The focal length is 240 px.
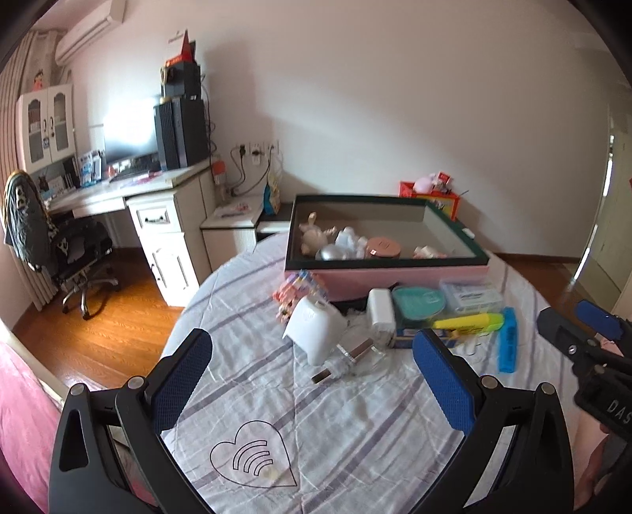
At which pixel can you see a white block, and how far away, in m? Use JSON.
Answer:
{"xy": [381, 312], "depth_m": 0.233}

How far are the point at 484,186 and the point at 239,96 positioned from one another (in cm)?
168.8

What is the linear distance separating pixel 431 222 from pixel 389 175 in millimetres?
1030

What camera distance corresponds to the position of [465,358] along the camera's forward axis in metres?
0.21

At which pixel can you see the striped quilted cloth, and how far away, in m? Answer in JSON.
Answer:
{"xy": [316, 435], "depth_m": 0.158}

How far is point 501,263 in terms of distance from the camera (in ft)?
1.16

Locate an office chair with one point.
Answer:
[71, 253]

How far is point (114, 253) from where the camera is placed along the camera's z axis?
1.73 m

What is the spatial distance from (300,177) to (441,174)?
35.03 inches

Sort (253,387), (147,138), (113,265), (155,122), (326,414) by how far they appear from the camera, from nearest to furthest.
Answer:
(326,414) < (253,387) < (155,122) < (147,138) < (113,265)

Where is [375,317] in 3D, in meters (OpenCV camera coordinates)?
(0.065, 0.057, 0.230)

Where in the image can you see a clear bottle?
[356, 356]

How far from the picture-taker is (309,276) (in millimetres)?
257

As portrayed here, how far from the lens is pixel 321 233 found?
359mm

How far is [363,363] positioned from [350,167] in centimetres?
130.9

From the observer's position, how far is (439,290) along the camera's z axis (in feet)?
0.92

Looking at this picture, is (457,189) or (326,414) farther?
(457,189)

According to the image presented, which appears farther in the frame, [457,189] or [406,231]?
[457,189]

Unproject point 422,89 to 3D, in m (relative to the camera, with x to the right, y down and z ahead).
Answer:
(0.655, -0.999, 1.050)

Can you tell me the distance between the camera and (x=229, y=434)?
154mm

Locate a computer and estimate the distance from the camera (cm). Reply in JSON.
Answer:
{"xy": [187, 135], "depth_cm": 98.2}

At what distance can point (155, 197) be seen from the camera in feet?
2.92
